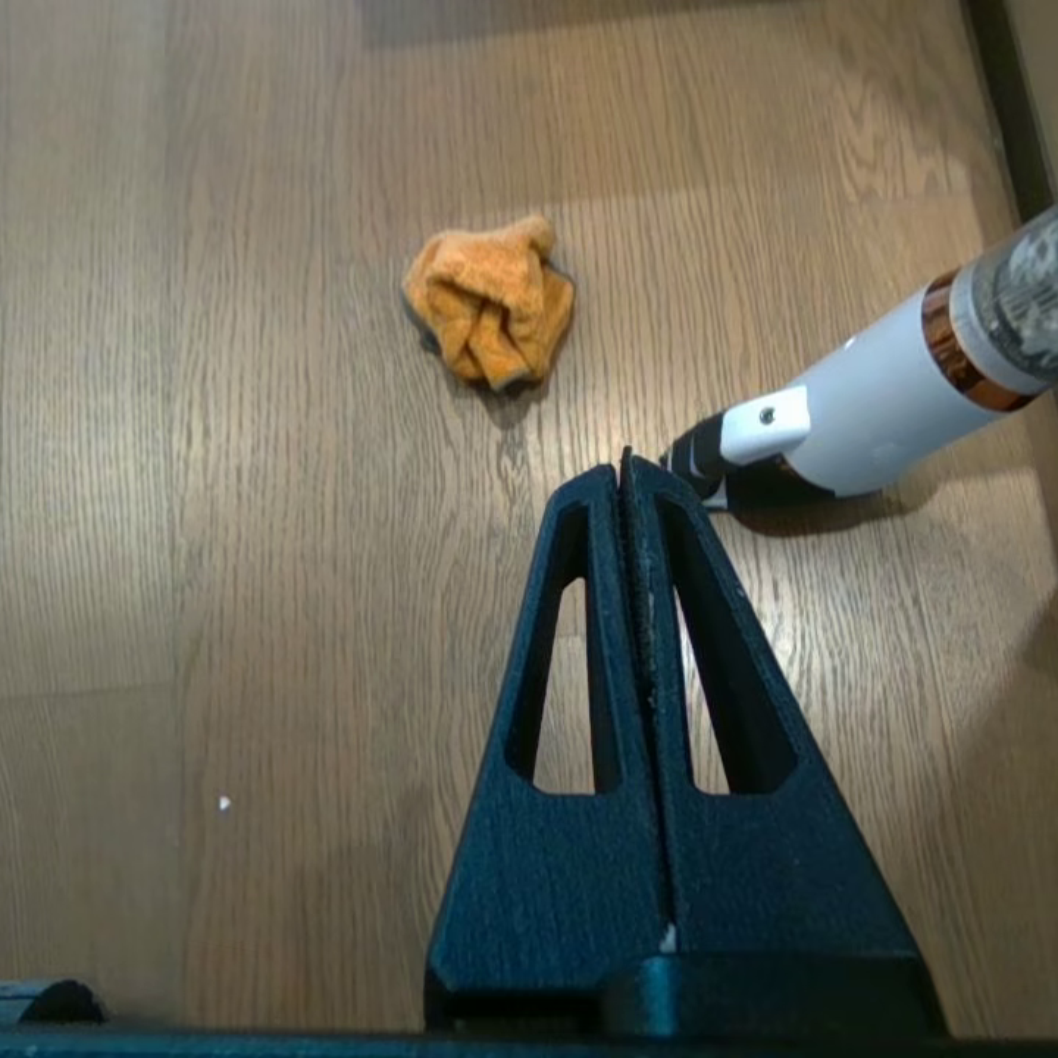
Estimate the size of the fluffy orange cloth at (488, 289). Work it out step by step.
Real span ≈ 10.6 cm
Edges: (467, 232), (522, 381)
Span in pixels = √((522 − 467)² + (381 − 232)²) = 159 px
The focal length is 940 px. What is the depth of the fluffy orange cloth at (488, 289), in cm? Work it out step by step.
Depth = focal length × real span ÷ span in pixels = 940 × 10.6 ÷ 159 = 62.7 cm
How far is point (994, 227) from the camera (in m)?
0.696
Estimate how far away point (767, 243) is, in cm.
70.0
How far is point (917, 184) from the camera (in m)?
0.710
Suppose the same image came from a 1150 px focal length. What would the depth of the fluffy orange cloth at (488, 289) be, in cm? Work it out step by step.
Depth = focal length × real span ÷ span in pixels = 1150 × 10.6 ÷ 159 = 76.7 cm
